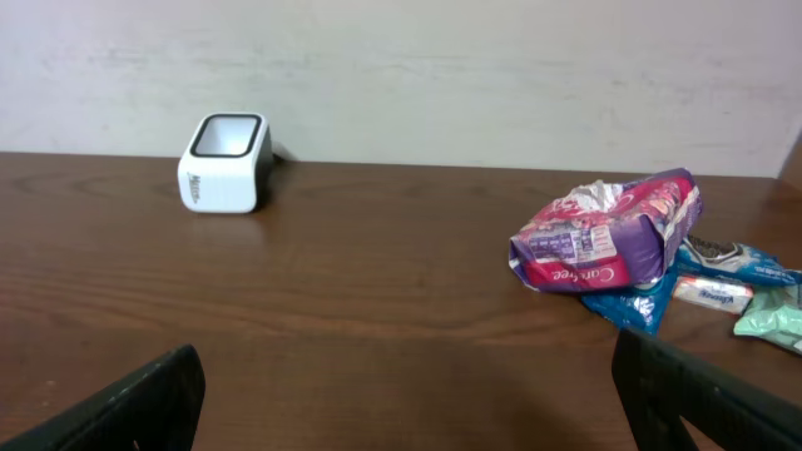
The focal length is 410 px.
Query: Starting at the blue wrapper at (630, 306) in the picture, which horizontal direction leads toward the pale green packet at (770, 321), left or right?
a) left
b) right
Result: b)
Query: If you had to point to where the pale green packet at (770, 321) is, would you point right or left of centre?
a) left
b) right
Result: b)
